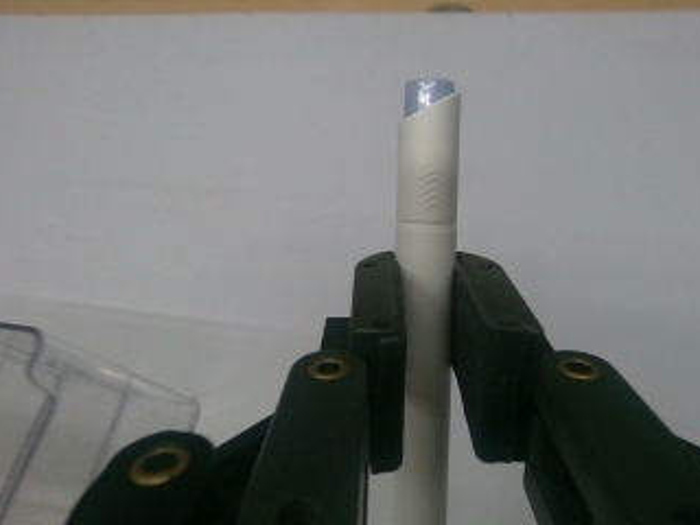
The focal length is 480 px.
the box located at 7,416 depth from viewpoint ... 0.253m
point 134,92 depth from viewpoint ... 0.361m
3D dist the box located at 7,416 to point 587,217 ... 0.319m
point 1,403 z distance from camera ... 0.257m
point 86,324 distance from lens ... 0.271m
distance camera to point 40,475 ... 0.234m
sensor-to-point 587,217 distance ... 0.243m
